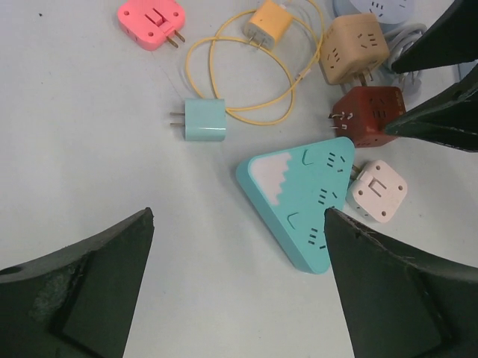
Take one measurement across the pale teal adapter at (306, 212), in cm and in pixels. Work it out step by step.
Real size ≈ 12.5 cm
Opposite edges: (292, 149), (320, 272)
Size in the image = √((320 − 292)² + (272 − 149)²) = 126 px
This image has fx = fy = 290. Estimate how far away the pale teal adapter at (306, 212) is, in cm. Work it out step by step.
Distance from the camera = focal length × real size / size in the image = 290 × 12.5 / 126 = 28.8 cm
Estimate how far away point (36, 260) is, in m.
0.086
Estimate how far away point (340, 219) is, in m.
0.125
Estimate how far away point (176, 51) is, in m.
0.339
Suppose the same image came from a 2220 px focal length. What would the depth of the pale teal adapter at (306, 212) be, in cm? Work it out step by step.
Distance from the camera = focal length × real size / size in the image = 2220 × 12.5 / 126 = 220.2 cm
